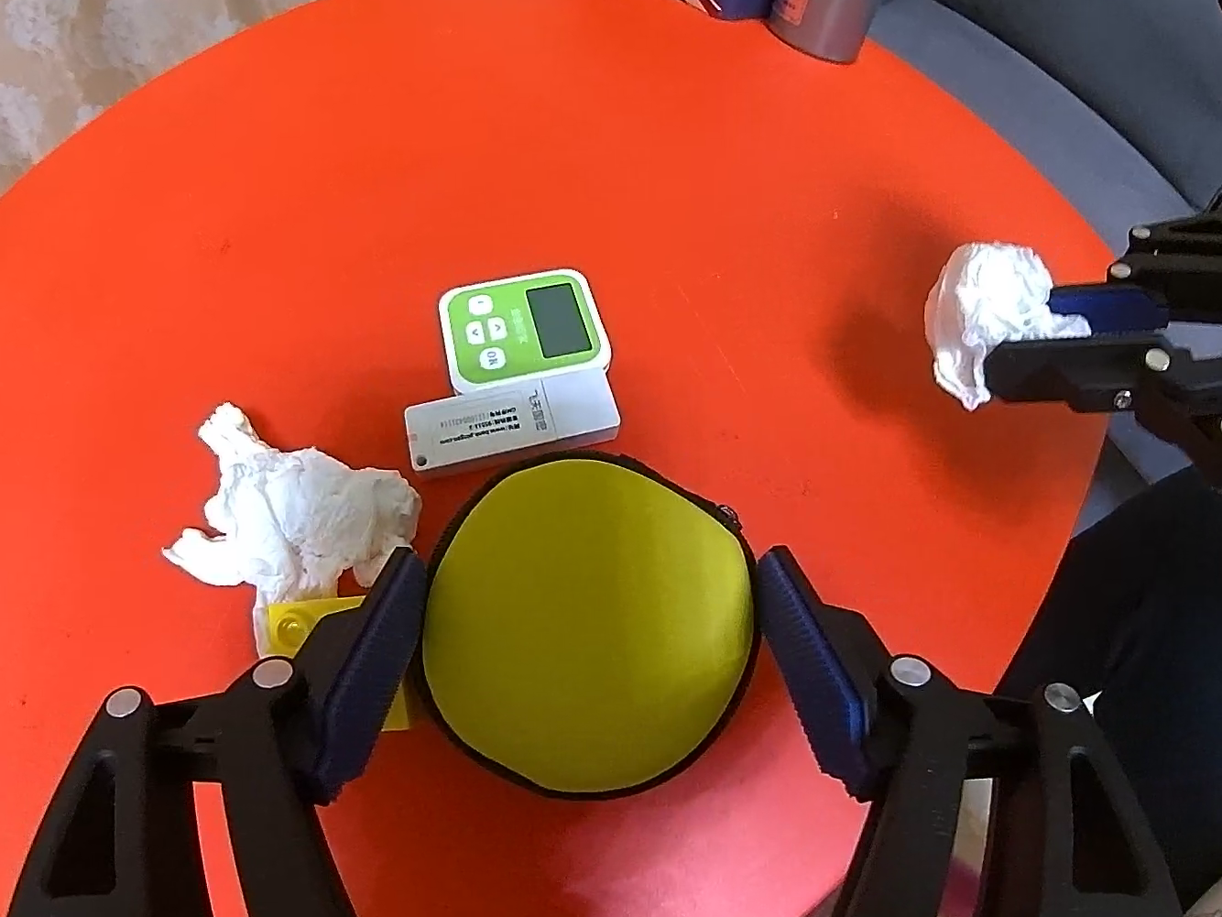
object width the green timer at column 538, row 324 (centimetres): 4.7
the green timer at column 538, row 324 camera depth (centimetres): 16.5
